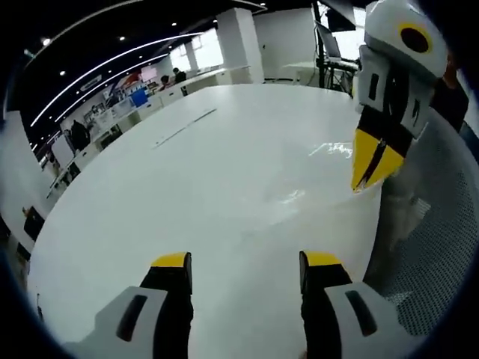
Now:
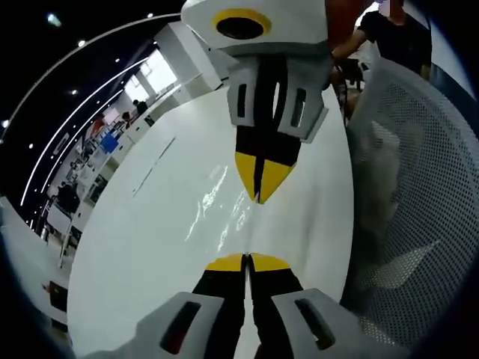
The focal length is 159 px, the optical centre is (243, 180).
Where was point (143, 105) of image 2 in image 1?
[182, 76]
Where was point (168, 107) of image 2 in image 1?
[207, 84]
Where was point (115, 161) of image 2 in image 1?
[138, 116]
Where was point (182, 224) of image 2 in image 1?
[207, 186]
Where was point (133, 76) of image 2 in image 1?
[182, 45]
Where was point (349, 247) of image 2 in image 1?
[370, 254]
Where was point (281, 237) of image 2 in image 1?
[314, 227]
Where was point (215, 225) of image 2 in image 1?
[247, 197]
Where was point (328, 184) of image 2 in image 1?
[361, 194]
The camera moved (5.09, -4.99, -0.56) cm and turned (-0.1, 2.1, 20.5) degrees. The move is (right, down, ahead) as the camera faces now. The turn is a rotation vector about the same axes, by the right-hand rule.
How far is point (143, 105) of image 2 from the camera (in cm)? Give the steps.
Match in image 1: (182, 76)
Lens distortion: too large to triangulate
Estimated depth: about 318.8 cm
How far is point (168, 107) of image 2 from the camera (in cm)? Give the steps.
Match in image 1: (207, 84)
Lens distortion: too large to triangulate
Estimated depth: about 252.6 cm
